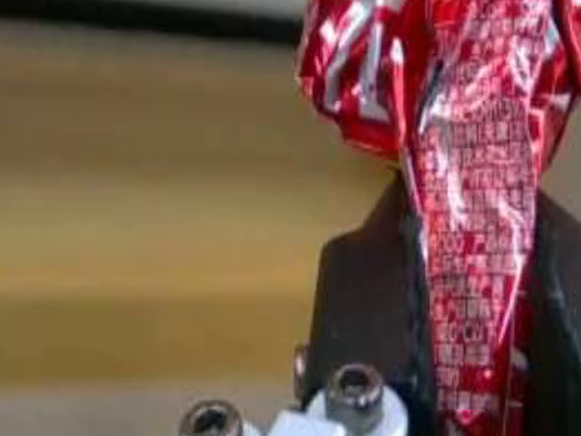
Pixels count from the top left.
How far back from the lens is the spot at column 187, row 346, in cm? Number only.
Answer: 74.4
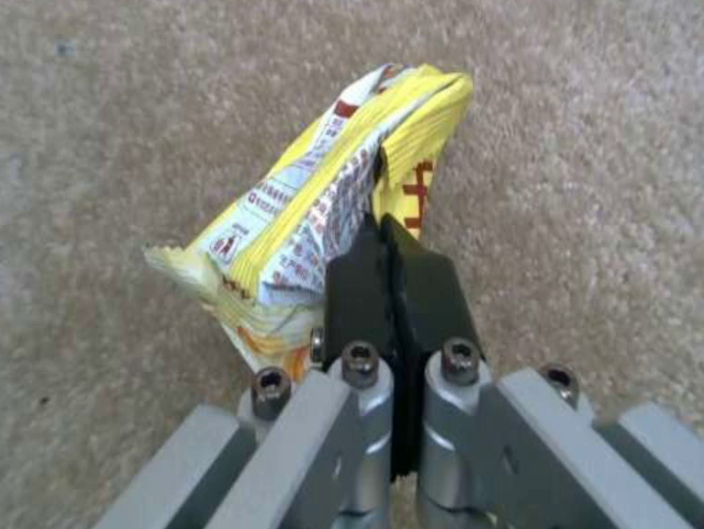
How far back from the lens is the spot at column 662, row 433, in cm? Number only.
Answer: 7.1
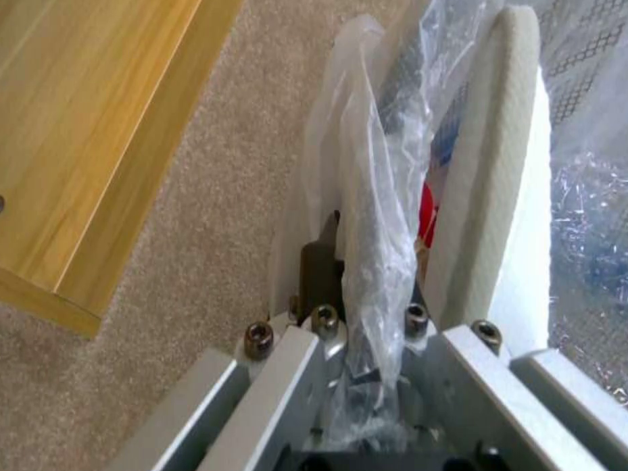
How far back from the lens is the spot at column 166, row 257, in cm? Number only.
Answer: 36.5
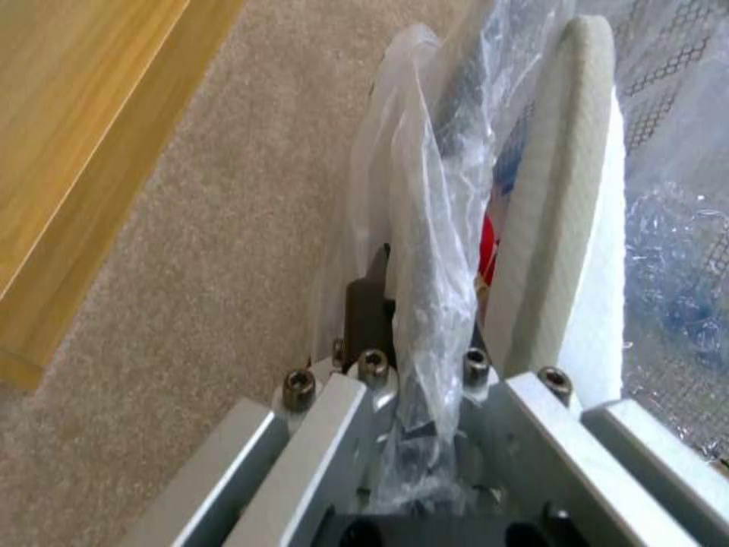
How far back from the lens is the spot at column 33, row 64, in cm? Number only.
Answer: 31.5
